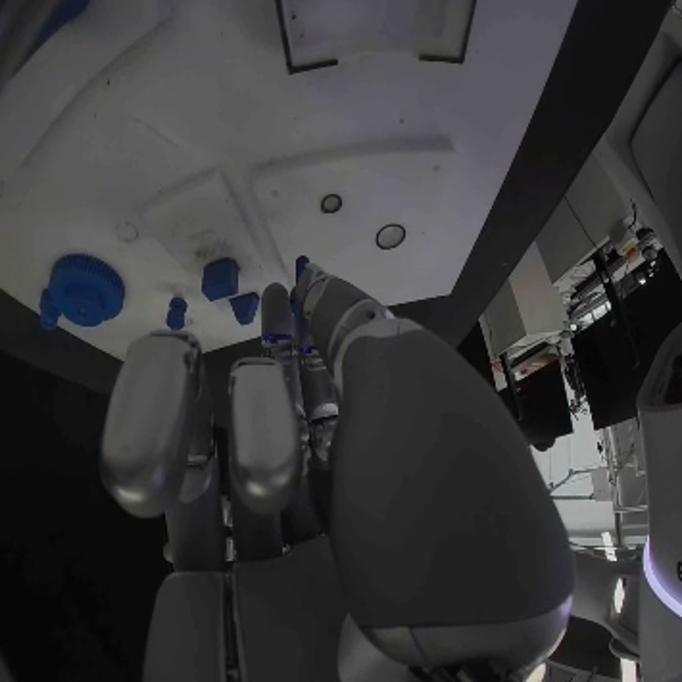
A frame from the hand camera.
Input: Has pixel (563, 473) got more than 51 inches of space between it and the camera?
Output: yes
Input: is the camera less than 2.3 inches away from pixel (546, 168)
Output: no
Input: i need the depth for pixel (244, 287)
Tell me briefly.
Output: Close to 7.6 inches.
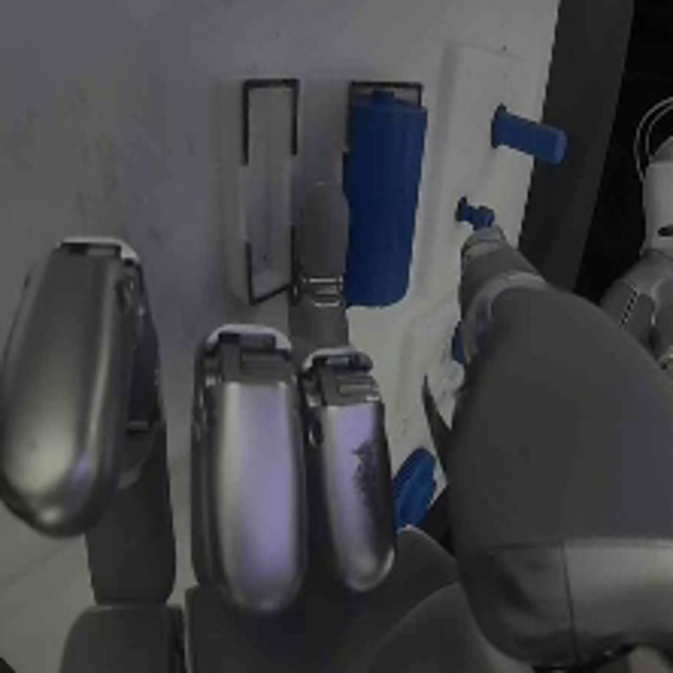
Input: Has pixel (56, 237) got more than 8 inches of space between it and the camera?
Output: no
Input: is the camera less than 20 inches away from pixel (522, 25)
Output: yes
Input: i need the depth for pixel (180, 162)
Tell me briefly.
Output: Close to 4.3 inches.
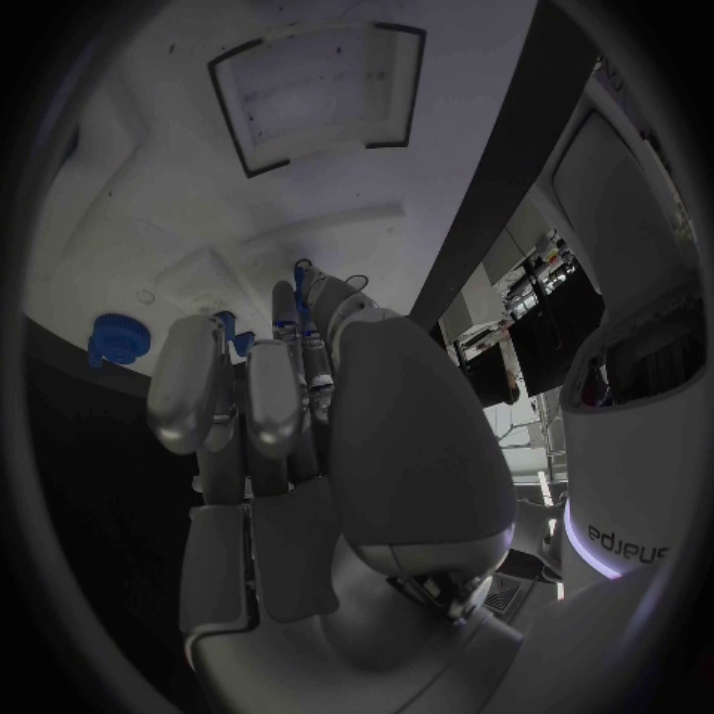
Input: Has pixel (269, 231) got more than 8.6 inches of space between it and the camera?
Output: no
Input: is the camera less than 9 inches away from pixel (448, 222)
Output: yes
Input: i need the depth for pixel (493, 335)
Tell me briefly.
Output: Close to 65.4 inches.
